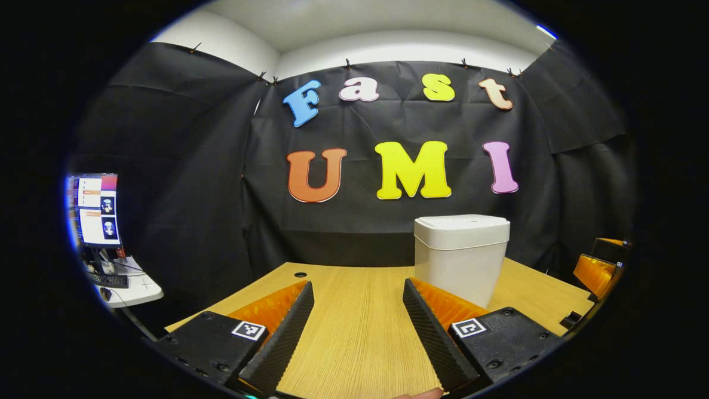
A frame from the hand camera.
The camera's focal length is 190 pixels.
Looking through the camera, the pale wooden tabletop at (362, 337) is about 311mm away.
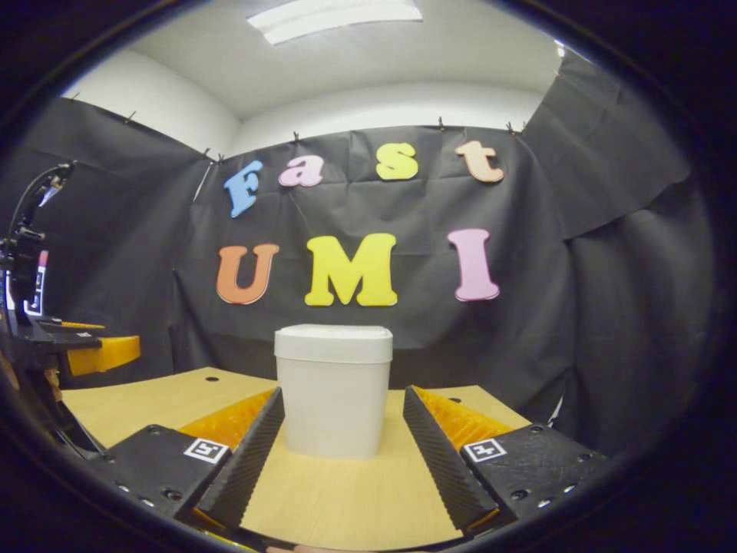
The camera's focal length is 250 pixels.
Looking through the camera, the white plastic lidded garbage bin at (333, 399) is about 343mm away.
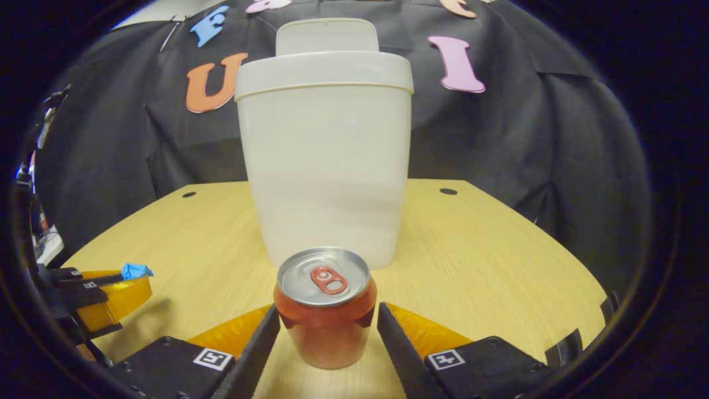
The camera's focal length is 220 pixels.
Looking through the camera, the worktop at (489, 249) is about 306mm away.
